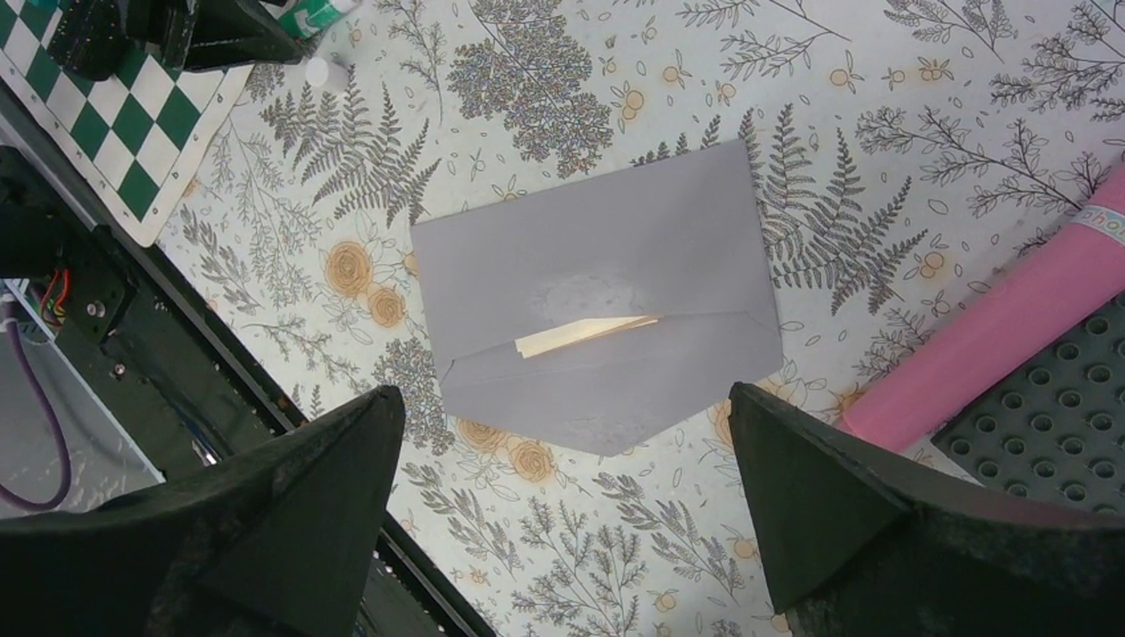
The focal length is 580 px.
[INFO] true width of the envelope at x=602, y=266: 21.8 cm.
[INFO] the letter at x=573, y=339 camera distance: 35.5 cm.
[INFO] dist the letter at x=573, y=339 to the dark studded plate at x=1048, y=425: 24.5 cm.
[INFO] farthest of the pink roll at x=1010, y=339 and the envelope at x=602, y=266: The envelope.
